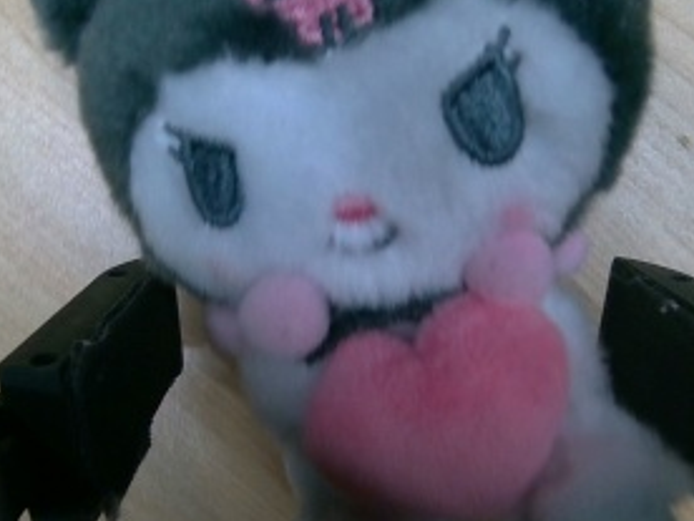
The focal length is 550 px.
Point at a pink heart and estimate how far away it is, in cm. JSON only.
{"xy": [436, 414], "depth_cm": 5.1}
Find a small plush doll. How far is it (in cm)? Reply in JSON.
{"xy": [363, 122], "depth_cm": 5.1}
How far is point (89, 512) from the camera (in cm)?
6.6
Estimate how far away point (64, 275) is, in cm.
10.7
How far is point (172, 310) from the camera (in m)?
0.090
